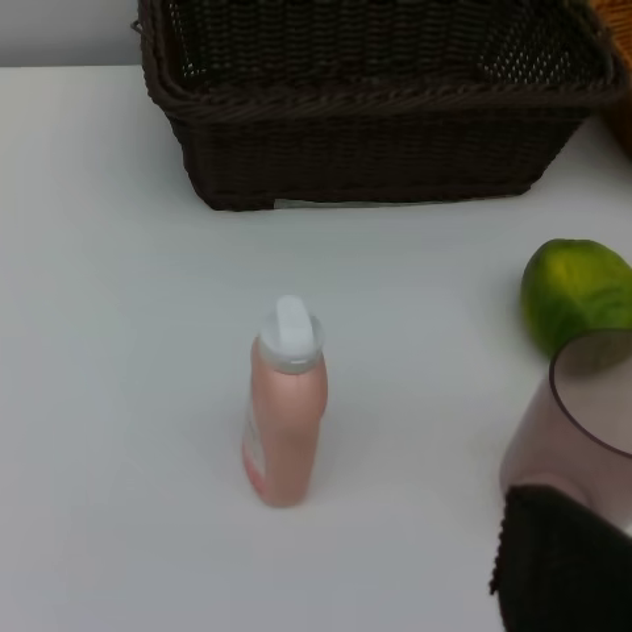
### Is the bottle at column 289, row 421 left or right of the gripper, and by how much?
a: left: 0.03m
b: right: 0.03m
b

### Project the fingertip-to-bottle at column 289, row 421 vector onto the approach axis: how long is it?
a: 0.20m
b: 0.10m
a

